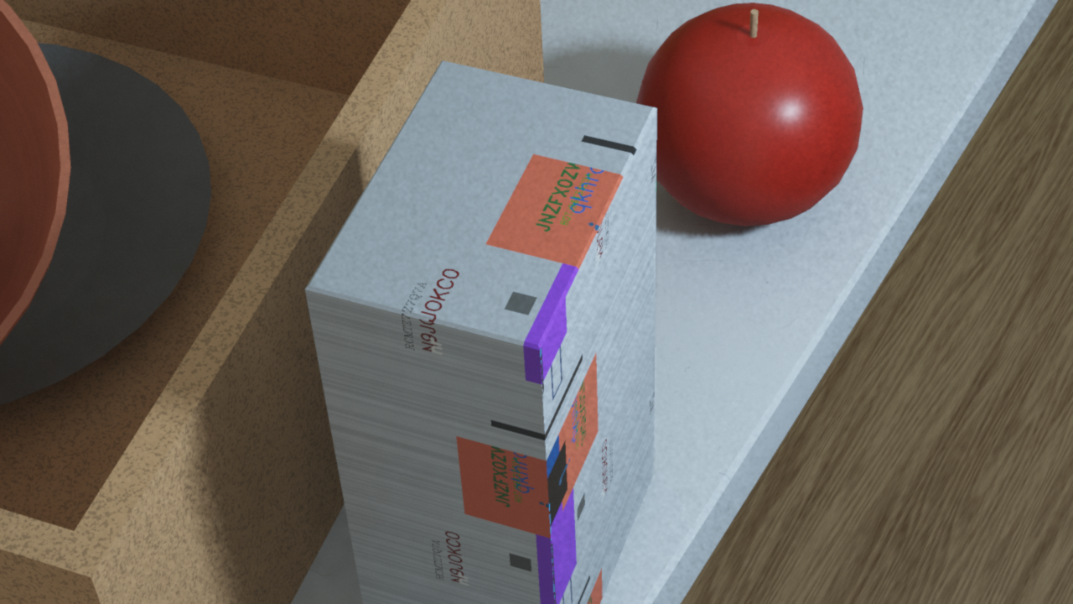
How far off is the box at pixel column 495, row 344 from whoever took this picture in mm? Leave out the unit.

477

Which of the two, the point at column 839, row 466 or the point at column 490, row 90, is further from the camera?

point at column 839, row 466

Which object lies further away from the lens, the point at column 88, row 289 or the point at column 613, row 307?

point at column 88, row 289

